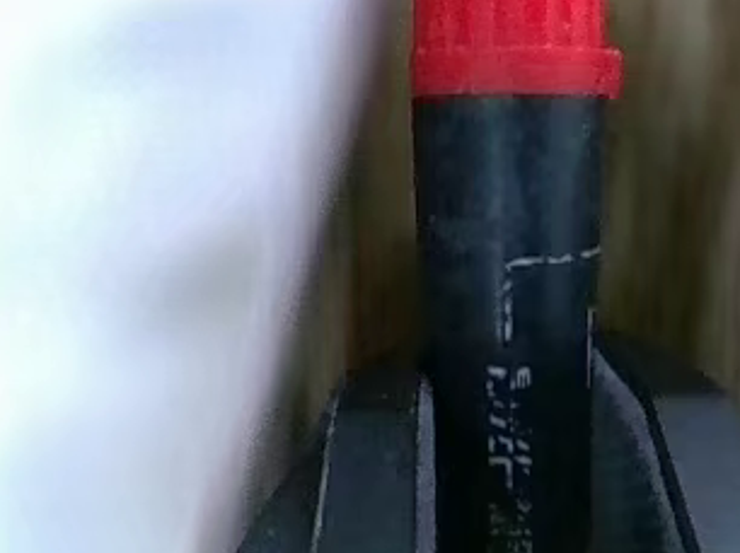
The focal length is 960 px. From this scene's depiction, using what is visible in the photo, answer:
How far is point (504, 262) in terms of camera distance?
8.7 cm

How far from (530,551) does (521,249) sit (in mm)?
28

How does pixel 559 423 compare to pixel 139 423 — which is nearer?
pixel 559 423

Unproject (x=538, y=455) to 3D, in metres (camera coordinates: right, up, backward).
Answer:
(0.016, -0.017, -0.088)

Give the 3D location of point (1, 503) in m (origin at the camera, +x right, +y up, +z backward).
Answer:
(-0.059, -0.037, -0.159)

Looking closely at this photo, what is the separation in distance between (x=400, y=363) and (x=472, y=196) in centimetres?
1.7

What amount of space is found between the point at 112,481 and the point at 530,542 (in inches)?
3.88

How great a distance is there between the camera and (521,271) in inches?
3.42

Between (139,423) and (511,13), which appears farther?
(139,423)

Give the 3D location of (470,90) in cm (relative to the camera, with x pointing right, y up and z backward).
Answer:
(0.9, 1.7, -8.7)

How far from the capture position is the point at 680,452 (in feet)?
0.235

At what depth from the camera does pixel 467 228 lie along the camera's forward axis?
0.289 ft

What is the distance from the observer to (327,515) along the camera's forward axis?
6.8 centimetres

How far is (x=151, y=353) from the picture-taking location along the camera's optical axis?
0.179 m

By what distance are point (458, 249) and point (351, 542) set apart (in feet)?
0.106

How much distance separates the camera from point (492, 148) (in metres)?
0.086

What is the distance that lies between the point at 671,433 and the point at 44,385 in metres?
0.124

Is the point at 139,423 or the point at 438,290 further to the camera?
the point at 139,423

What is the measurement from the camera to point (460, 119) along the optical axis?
0.287 feet

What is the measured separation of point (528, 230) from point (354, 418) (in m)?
0.024

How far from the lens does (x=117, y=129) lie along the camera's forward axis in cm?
19.7
